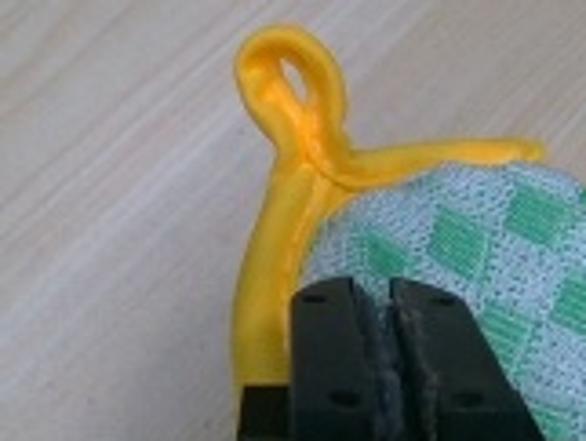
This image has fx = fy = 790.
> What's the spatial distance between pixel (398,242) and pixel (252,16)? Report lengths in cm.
10.7
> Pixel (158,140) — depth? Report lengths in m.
0.207
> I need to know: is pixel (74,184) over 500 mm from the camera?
no
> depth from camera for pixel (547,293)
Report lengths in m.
0.139
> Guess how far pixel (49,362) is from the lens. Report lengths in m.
0.180
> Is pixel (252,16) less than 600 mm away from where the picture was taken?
yes
